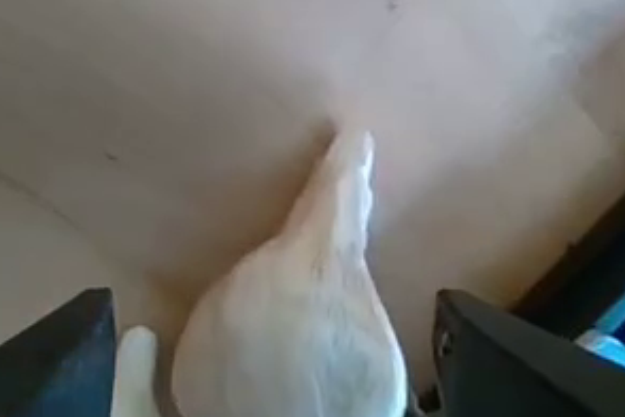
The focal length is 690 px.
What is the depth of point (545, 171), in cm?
16.6
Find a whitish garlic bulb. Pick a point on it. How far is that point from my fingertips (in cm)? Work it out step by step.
Where the fingertips would meet: at (289, 323), depth: about 10.9 cm
Whitish garlic bulb: at (288, 369), depth: about 12.6 cm
Forward = object depth - fingertip depth = 12.6 - 10.9 = 1.7 cm
Right of the fingertips: about 0.1 cm
Down from the fingertips: about 1.1 cm
Total distance = sqrt(forward^2 + right^2 + down^2) = sqrt(1.7^2 + 0.1^2 + 1.1^2) = 2.0 cm
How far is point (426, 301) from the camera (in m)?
0.172
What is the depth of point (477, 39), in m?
0.149
